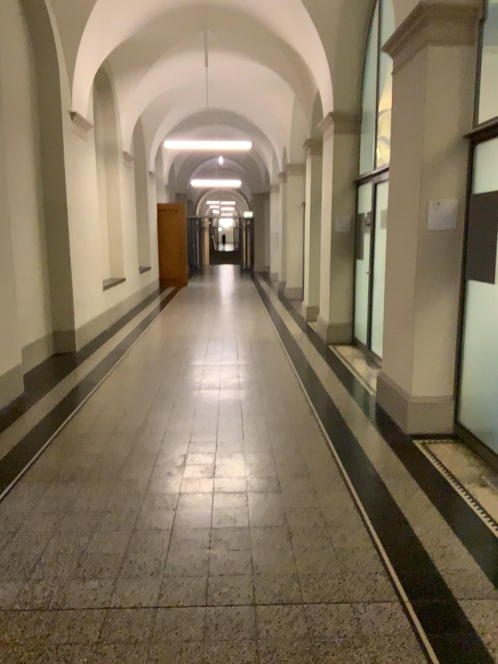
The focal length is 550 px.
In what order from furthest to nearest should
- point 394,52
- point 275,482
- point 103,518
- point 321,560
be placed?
point 394,52 > point 275,482 > point 103,518 > point 321,560

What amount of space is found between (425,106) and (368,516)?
280 centimetres

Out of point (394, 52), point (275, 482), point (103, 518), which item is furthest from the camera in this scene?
point (394, 52)

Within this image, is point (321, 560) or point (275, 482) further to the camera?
point (275, 482)

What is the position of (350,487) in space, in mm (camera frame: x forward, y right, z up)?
(3322, 602, -948)

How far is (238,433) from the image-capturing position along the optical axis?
421 centimetres

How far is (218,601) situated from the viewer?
7.54 ft

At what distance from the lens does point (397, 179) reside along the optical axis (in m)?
4.12

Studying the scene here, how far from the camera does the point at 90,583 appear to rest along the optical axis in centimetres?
242

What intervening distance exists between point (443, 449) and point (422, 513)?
1.02 metres

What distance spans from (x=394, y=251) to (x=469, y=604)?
257 centimetres

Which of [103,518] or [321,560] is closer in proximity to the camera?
[321,560]

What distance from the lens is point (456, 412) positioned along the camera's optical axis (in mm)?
4328

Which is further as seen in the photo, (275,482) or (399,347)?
(399,347)

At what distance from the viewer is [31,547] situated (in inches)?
106

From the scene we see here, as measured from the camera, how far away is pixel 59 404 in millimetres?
4930

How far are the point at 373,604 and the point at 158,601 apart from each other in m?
0.89

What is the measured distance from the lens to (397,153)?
4.11m

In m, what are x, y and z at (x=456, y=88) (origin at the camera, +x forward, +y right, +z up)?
(3.86, 1.44, 1.69)

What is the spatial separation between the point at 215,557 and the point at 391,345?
2.40m

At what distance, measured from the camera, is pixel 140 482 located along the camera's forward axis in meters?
3.38

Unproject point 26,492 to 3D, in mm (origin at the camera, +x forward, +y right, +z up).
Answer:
(3258, -1322, -960)

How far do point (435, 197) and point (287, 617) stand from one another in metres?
3.01
